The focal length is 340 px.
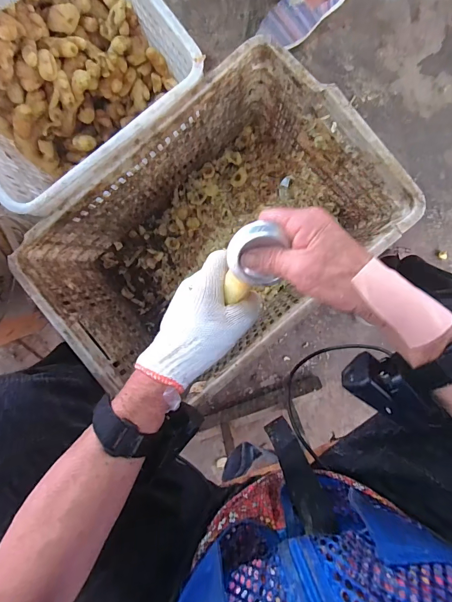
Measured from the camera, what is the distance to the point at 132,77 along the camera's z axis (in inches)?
23.47

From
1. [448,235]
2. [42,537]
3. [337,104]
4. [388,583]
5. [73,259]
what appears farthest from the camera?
[448,235]

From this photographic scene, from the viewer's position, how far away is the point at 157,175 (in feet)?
1.921

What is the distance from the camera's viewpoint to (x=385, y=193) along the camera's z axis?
505 millimetres

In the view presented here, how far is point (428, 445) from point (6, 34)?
79.2 centimetres

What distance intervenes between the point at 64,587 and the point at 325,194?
26.36 inches

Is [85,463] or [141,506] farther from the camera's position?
[141,506]

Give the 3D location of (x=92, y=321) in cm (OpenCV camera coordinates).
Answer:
(-21.9, 2.8, 56.4)

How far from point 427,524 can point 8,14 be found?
0.874 metres

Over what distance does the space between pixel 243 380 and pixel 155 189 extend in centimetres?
44.7

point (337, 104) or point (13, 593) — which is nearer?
point (13, 593)

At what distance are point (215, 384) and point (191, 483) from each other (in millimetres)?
117

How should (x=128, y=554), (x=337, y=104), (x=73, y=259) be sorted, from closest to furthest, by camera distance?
(x=128, y=554), (x=337, y=104), (x=73, y=259)

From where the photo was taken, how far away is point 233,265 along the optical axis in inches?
11.66

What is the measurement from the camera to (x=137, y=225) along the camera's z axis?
2.364 feet

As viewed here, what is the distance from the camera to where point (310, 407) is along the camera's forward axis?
78.1cm

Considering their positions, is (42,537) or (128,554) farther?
(128,554)

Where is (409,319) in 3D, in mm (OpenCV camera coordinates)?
(133, 10, 253)

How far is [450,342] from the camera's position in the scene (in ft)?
0.820

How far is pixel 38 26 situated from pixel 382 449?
2.619ft

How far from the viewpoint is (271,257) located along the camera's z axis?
0.926ft

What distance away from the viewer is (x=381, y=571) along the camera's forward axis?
0.843 ft

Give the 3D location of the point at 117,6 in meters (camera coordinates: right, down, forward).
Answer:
(-0.189, -0.512, 0.514)
